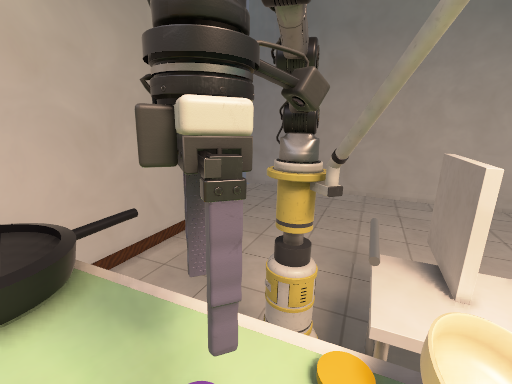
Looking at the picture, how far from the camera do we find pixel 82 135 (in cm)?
157.4

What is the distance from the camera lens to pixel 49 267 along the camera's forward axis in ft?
1.175

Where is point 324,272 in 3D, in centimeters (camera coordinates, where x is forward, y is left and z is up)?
(189.3, -48.6, -57.1)

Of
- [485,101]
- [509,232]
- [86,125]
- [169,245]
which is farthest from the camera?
[485,101]

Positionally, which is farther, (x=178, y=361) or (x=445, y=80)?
(x=445, y=80)

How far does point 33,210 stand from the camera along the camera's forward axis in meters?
1.388

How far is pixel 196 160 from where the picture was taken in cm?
13.9

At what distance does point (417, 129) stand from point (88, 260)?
4000mm

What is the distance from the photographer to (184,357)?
28.9cm

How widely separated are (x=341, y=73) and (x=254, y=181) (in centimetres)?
218.0

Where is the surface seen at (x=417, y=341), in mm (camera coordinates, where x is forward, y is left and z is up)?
(677, -410, -379)

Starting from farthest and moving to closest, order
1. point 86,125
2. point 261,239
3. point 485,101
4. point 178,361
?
point 485,101 → point 261,239 → point 86,125 → point 178,361

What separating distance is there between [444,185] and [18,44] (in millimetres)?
2012

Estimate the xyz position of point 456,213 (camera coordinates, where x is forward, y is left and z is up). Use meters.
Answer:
(0.920, -0.691, -0.074)

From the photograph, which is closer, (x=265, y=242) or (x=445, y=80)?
(x=265, y=242)

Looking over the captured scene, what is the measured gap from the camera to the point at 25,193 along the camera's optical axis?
134.6cm

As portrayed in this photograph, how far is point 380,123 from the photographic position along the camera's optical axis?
3.787 meters

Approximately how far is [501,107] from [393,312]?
381.9 cm

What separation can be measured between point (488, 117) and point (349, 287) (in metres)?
3.168

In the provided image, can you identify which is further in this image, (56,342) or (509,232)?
(509,232)

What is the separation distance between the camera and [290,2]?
38.7cm

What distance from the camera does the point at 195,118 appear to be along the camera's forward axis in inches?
5.24

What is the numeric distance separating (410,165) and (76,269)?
4.150 m
